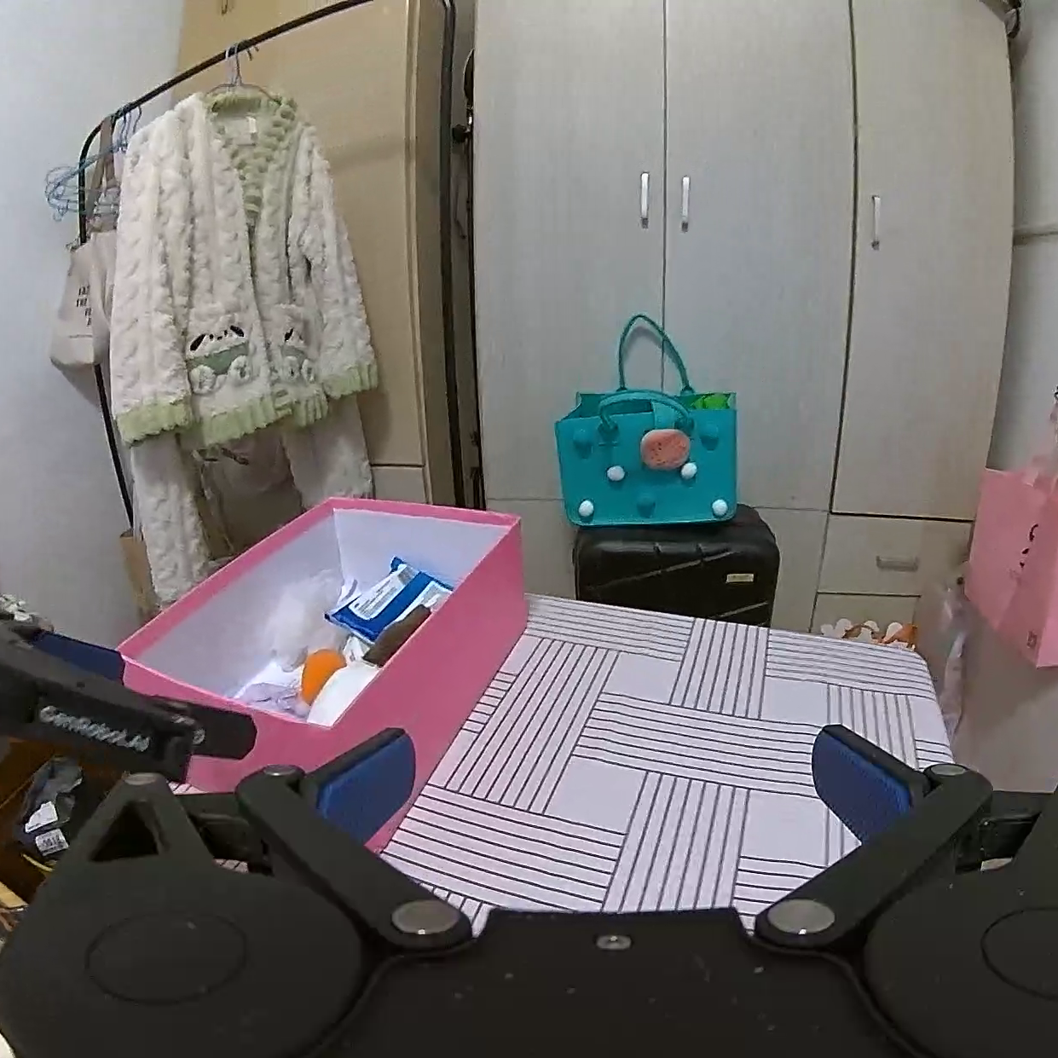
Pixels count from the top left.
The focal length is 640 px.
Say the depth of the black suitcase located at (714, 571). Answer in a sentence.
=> It's roughly 103.9 cm from the lens.
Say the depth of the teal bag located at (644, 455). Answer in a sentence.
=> It's roughly 97.6 cm from the lens.
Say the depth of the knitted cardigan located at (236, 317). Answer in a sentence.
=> It's roughly 83.5 cm from the lens.
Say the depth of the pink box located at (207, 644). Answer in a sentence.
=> It's roughly 41.2 cm from the lens.
